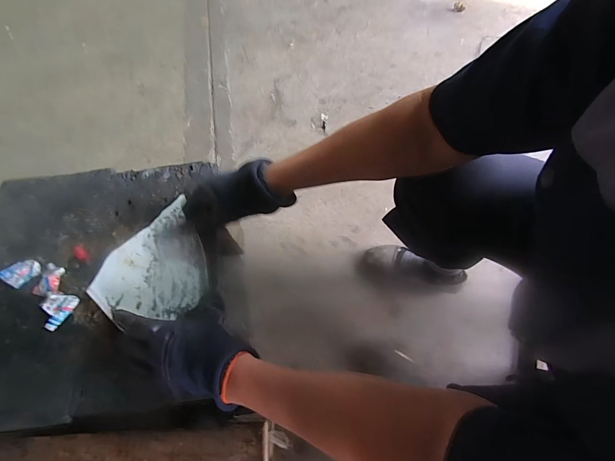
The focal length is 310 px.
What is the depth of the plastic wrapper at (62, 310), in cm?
40.3
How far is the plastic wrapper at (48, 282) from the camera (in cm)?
42.0
